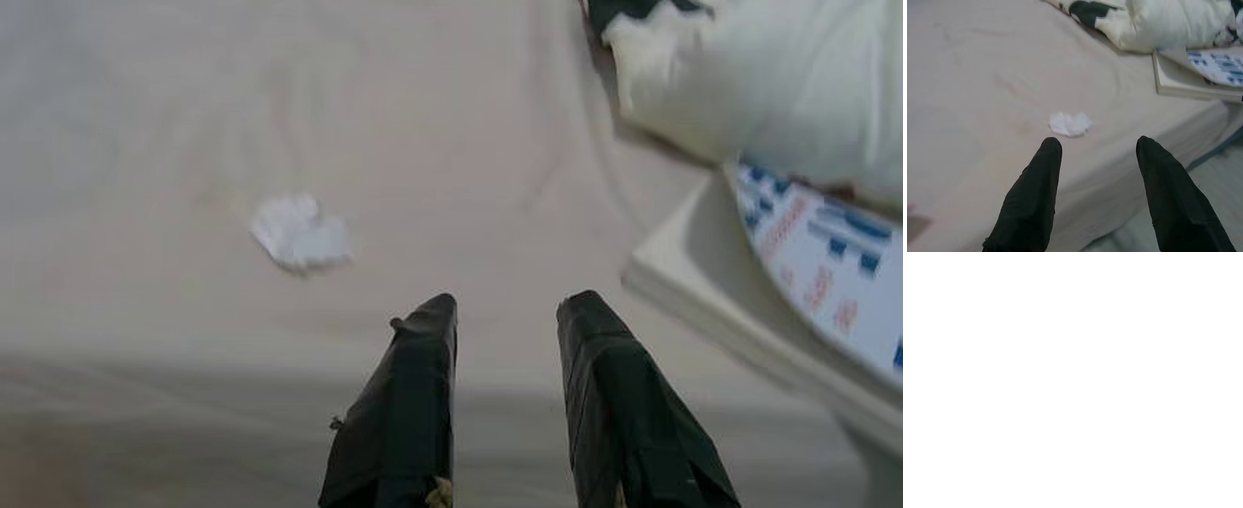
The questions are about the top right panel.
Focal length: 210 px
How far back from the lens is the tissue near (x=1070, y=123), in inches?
14.6 in
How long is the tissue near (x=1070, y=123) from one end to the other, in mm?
72 mm
